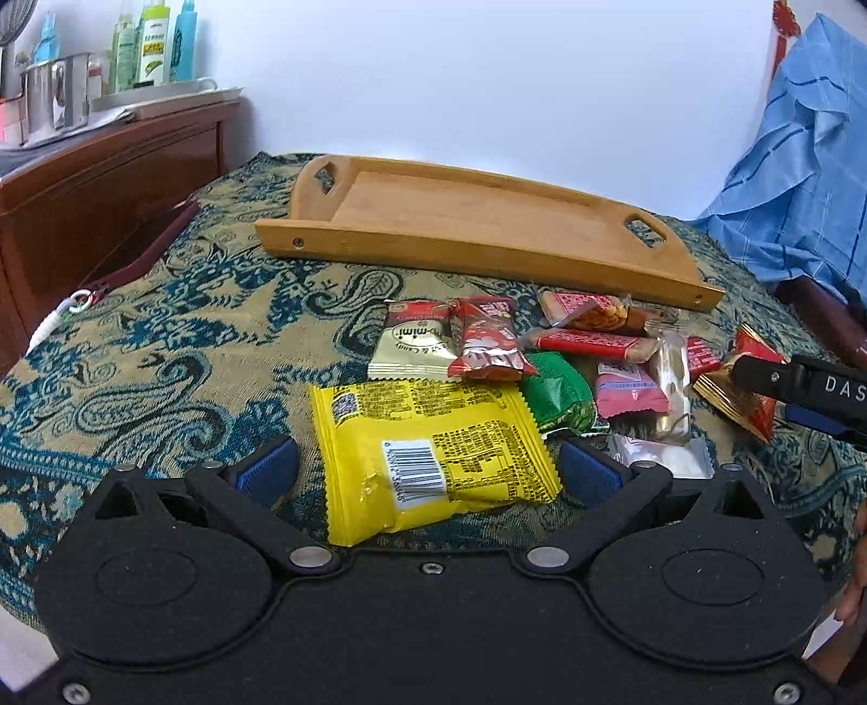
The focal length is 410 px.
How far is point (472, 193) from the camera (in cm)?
43.7
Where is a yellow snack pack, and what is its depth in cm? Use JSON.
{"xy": [433, 450], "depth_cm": 14.6}
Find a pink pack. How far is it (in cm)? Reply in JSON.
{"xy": [628, 391], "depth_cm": 17.5}
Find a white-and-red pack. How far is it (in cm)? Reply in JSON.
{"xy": [407, 347], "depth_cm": 18.8}
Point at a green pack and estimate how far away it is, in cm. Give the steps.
Pixel: (558, 395)
Endpoints: (521, 392), (591, 390)
Apparent size = √((591 − 521)² + (392 − 390)²) = 70 px
Real size ≈ 3.1 cm
Depth = focal length × real size / apparent size = 410 × 3.1 / 70 = 18.2 cm
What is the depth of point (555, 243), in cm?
34.5
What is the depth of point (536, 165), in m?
0.671
